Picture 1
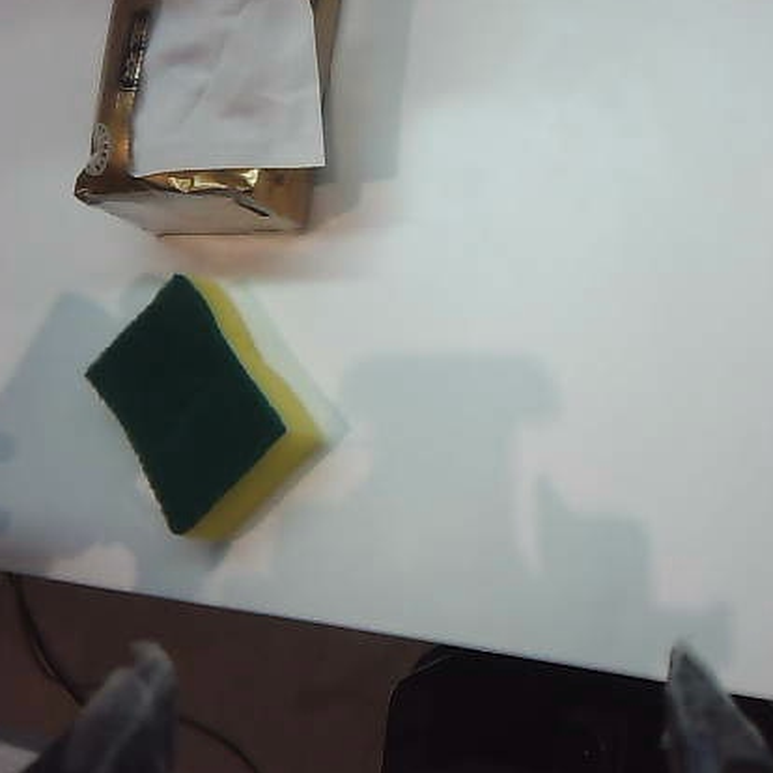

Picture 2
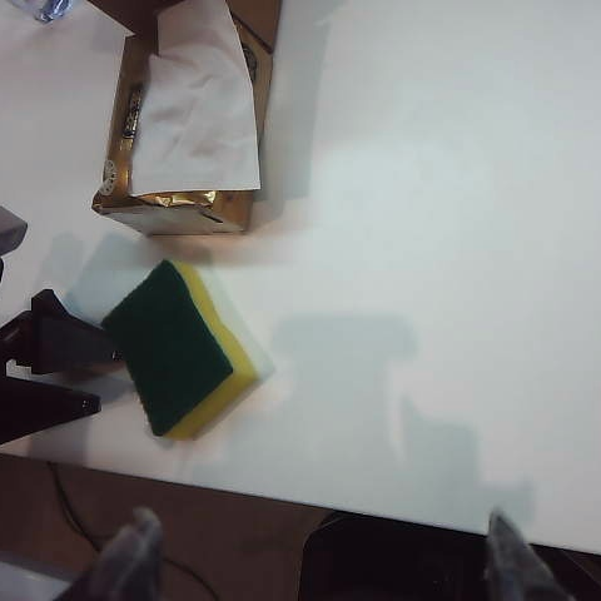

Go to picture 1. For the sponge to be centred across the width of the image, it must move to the right.
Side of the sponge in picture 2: left.
